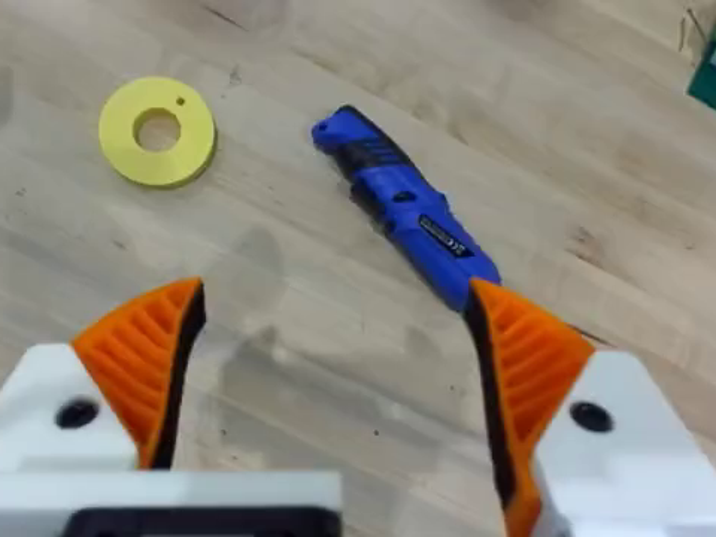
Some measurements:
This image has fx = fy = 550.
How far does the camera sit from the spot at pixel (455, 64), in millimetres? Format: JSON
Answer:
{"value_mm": 494}
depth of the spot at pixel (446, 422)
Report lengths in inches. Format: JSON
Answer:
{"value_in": 17.9}
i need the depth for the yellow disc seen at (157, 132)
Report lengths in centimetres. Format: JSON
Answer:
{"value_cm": 43.2}
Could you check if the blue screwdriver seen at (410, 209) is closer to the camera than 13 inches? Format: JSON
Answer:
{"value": false}
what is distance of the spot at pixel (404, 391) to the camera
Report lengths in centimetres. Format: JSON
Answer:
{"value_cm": 45.0}
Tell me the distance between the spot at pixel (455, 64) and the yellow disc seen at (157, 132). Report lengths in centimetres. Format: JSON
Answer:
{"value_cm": 26.8}
